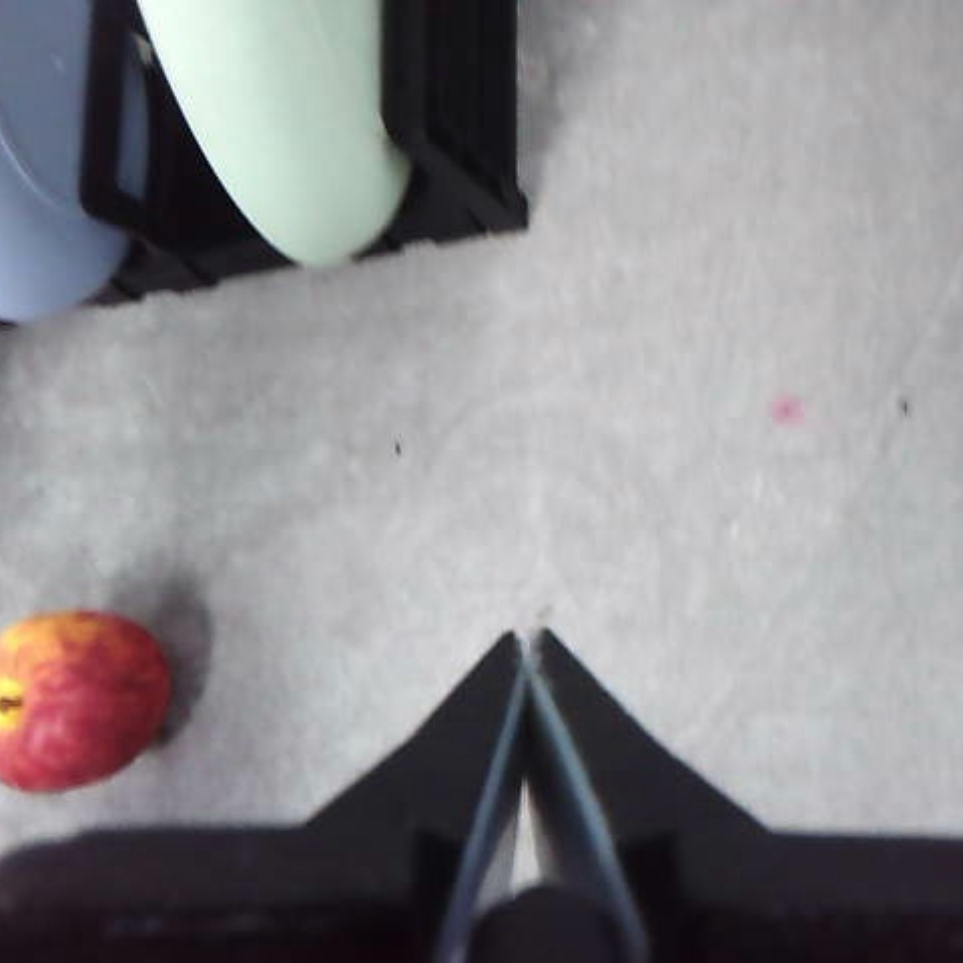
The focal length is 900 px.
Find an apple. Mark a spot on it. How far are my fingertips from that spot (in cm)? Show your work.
Where the fingertips would meet: at (530, 653), depth: about 13.4 cm
Apple: at (69, 699), depth: about 36.4 cm
Ahead = object depth - fingertip depth = 36.4 - 13.4 = 23.0 cm
Right of the fingertips: about -18.5 cm
Down from the fingertips: about 6.2 cm
Total distance = sqrt(ahead^2 + right^2 + down^2) = sqrt(23.0^2 + (-18.5)^2 + 6.2^2) = 30.2 cm
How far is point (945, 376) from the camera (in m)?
0.291
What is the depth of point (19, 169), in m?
0.327
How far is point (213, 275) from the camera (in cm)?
42.8
